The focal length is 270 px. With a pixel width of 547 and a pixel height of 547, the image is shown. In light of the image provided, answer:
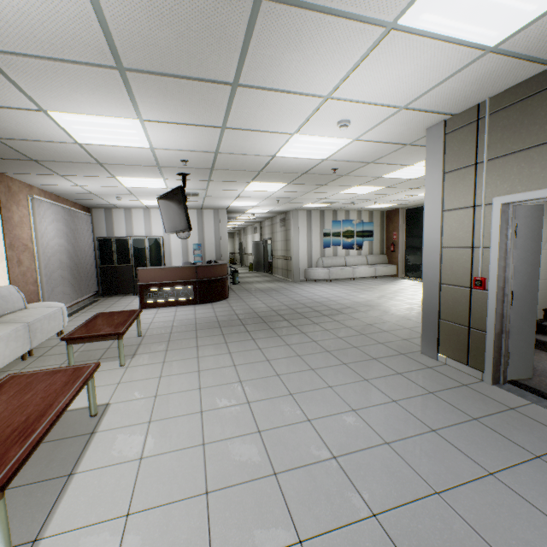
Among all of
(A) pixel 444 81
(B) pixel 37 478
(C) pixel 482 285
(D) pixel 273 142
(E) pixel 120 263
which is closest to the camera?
(B) pixel 37 478

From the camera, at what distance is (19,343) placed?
415 centimetres

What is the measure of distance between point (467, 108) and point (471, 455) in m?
3.71

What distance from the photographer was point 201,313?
7211 mm

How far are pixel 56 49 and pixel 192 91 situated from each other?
1.09 meters

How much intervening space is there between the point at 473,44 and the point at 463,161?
4.74 ft

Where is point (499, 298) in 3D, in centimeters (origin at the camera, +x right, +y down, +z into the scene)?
(259, 29, 313)

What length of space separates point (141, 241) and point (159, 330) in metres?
5.62

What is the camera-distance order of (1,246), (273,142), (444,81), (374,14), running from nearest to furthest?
(374,14) < (444,81) < (273,142) < (1,246)

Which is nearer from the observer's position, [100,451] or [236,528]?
[236,528]

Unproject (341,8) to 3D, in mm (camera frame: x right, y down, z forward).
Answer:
(459, -1791, 1846)

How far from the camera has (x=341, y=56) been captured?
2.33 m

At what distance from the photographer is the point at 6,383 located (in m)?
2.50

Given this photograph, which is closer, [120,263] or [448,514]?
[448,514]

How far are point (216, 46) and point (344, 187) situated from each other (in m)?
6.14

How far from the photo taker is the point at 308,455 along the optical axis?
7.33 feet

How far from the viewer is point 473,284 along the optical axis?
11.0ft

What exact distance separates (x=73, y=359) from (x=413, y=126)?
227 inches

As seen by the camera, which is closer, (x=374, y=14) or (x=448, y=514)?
(x=448, y=514)

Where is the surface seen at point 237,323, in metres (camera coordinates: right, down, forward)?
(-0.82, 1.12, 6.14)

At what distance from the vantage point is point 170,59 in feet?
7.53

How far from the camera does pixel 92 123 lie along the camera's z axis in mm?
3402

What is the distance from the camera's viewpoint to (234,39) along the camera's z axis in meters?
2.10
